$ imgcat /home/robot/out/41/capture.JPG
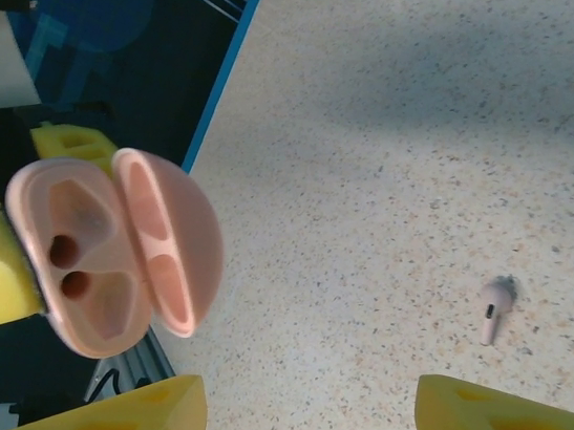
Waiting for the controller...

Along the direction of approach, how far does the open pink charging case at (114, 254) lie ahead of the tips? 0.6 inches
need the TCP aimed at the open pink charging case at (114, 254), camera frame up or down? Up
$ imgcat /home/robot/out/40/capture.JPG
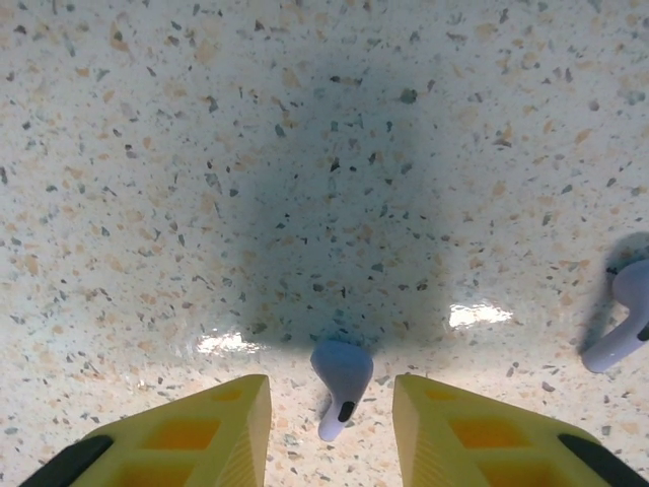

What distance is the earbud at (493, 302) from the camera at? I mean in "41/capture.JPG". 8.4 inches
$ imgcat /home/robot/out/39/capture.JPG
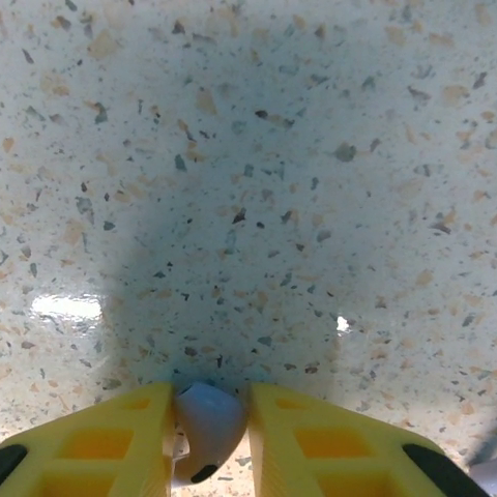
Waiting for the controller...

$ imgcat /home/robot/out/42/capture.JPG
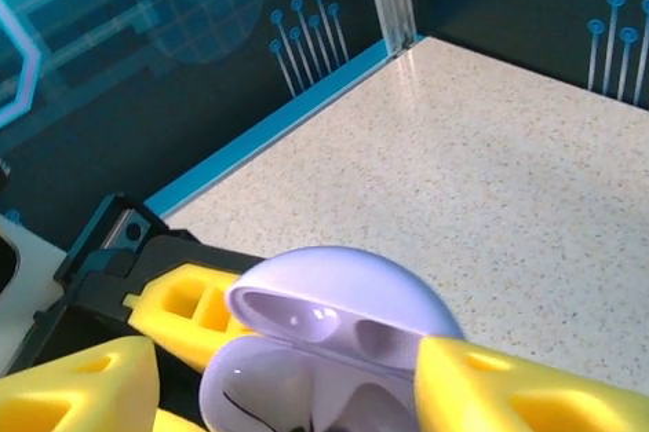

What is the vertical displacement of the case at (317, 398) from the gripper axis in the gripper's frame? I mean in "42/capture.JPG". Down by 0.6 inches
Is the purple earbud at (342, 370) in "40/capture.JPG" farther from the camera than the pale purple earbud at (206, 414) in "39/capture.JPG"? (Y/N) Y
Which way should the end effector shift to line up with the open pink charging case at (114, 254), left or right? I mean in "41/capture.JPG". Left
